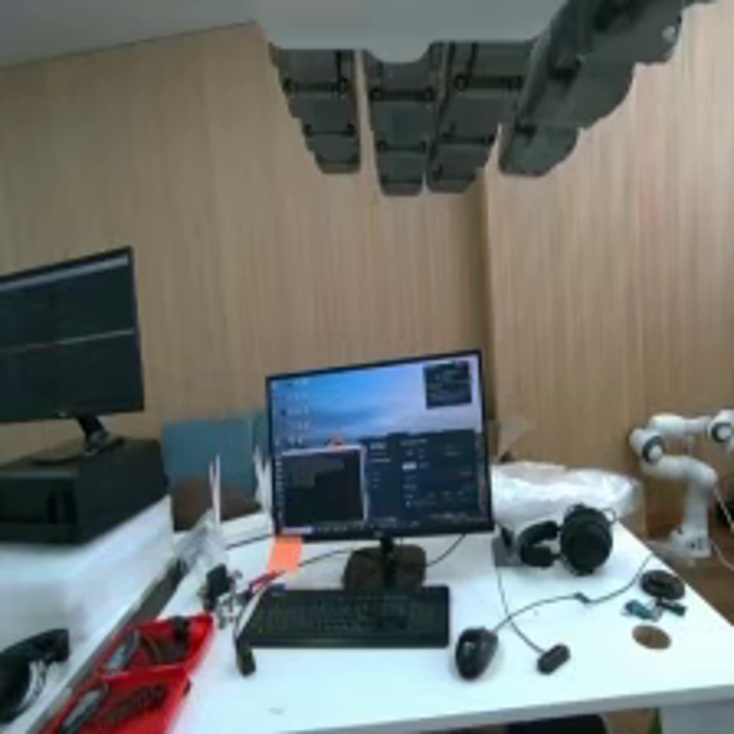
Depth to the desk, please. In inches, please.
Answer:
Roughly 30.3 in.
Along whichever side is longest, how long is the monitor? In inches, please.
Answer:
Roughly 21.1 in.
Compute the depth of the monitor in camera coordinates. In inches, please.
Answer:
Roughly 43.0 in.
